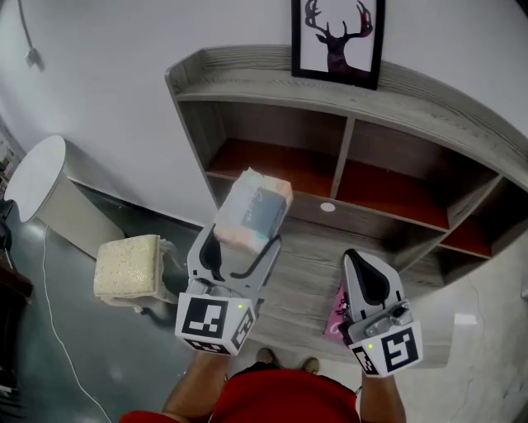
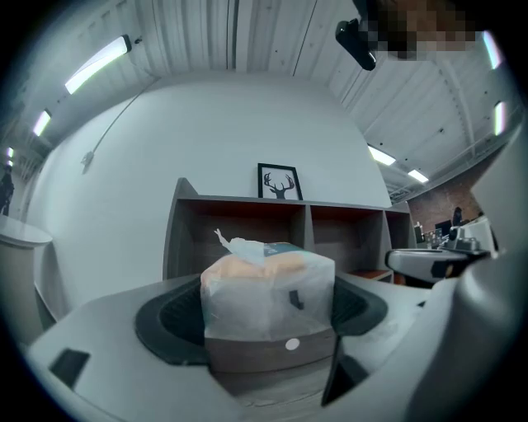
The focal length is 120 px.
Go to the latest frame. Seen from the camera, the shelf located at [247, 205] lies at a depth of 29.3cm.
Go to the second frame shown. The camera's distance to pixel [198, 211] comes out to 32.7cm.
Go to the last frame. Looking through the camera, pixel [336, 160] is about 55.7cm away.
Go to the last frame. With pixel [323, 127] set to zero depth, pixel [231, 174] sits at -20.9cm.
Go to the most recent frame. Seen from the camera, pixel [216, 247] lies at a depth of 35.0cm.
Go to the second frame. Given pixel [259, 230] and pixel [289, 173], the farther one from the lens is pixel [289, 173].
